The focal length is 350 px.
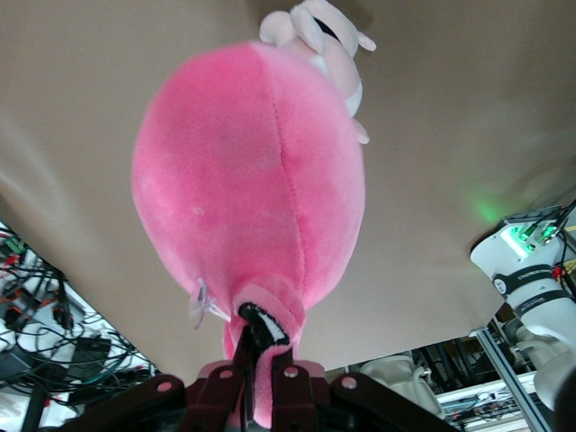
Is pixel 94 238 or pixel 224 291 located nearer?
pixel 224 291

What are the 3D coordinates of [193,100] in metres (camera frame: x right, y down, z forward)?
(-0.043, -0.052, 0.155)

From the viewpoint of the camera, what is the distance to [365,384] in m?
0.107

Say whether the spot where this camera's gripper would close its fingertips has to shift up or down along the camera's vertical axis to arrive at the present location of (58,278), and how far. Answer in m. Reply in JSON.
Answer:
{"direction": "down", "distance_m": 0.062}

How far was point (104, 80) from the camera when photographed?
1.463 ft

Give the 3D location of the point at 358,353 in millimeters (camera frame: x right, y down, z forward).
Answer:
(262, 521, 1330)

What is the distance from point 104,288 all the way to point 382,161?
24.94 inches

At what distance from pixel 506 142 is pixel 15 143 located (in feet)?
2.705

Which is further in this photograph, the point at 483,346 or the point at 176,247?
the point at 483,346

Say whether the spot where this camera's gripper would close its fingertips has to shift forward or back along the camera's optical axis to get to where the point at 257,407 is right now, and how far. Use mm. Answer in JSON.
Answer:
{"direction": "back", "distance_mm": 34}

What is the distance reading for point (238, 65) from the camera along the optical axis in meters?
0.158

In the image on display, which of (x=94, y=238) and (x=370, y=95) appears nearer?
(x=370, y=95)

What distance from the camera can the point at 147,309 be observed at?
835 mm

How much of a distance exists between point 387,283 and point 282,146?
2.951 feet

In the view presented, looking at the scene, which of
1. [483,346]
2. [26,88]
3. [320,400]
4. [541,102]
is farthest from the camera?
[483,346]

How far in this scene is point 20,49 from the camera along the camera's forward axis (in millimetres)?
404

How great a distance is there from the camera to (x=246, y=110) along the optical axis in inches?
6.01

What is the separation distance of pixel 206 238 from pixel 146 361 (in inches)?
41.07

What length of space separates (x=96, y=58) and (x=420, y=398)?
2.446 meters

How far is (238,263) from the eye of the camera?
0.498 feet

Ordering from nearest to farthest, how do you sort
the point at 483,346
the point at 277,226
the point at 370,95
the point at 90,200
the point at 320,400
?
the point at 320,400, the point at 277,226, the point at 370,95, the point at 90,200, the point at 483,346

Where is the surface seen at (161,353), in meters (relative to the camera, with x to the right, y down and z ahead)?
(-0.375, 0.397, 1.011)

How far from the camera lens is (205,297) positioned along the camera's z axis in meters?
0.157

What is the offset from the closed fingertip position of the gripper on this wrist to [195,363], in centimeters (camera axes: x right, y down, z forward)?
(-29.1, 40.7, 94.5)

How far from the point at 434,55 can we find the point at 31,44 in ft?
1.729

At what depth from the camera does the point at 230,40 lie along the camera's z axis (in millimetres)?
442

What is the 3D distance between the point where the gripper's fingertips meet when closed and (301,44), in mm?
292
